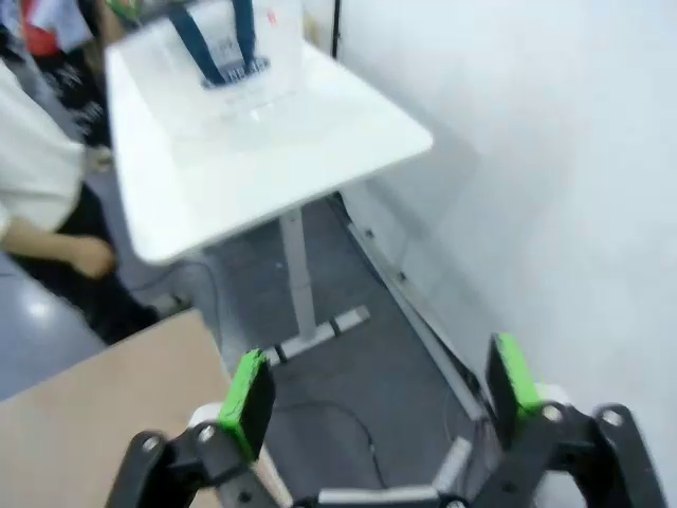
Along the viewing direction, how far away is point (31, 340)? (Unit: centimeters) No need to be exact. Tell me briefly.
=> Measured from the camera, point (31, 340) is 133 centimeters away.
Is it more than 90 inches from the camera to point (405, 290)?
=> no
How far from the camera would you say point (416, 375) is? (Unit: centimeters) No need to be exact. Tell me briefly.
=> Point (416, 375) lies at roughly 127 centimeters from the camera.
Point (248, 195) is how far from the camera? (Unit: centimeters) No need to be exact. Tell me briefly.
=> Measured from the camera, point (248, 195) is 61 centimeters away.
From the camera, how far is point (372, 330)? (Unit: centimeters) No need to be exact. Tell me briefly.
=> Relative to the camera, point (372, 330) sits at a depth of 137 centimeters.
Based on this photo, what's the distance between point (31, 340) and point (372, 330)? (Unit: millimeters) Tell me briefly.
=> The distance separating point (31, 340) and point (372, 330) is roughly 1548 millimeters.
